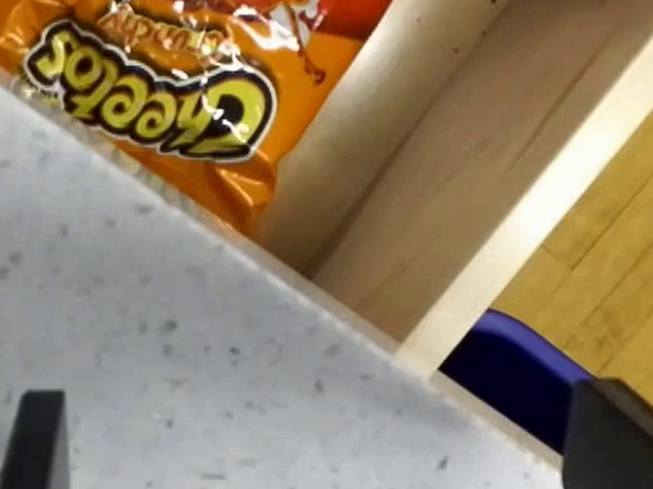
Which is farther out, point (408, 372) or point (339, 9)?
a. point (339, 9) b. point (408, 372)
a
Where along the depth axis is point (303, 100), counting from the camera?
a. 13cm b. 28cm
b
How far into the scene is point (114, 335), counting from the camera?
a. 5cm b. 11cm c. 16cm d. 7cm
c
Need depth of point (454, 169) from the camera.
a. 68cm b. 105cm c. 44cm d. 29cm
d
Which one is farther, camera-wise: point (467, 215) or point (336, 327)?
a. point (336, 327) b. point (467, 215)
b
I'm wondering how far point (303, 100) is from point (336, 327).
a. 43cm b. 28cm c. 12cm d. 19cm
c
